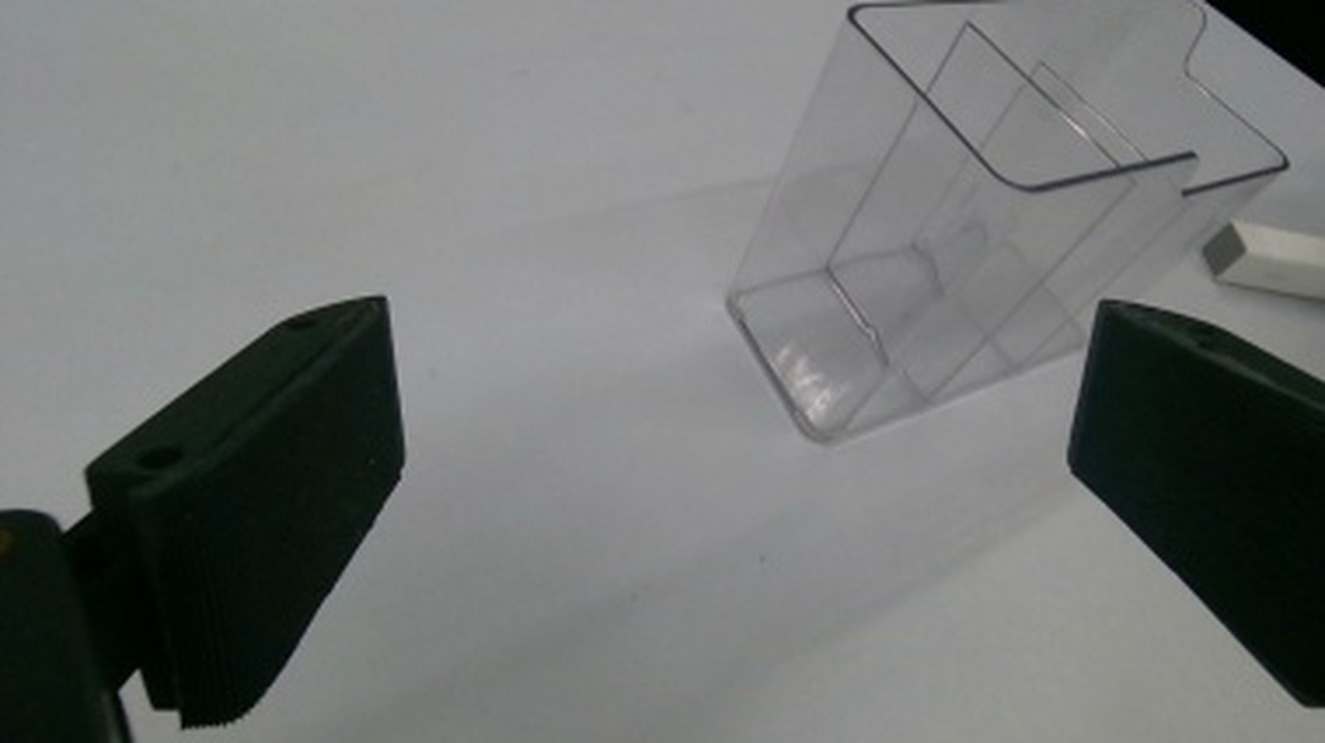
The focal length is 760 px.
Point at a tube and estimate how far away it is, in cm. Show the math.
Position in the image: (1316, 266)
Endpoints: (1311, 295), (1321, 240)
Apparent span = sqrt((1321 - 1311)^2 + (295 - 240)^2) = 56 px
True span: about 2.3 cm
Distance from the camera = focal length * true span / apparent span = 760 * 2.3 / 56 = 31.2 cm
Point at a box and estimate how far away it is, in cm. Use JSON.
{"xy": [978, 221], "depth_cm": 14.9}
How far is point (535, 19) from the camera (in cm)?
30.9
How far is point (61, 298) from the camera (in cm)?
19.2
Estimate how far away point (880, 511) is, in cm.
21.1
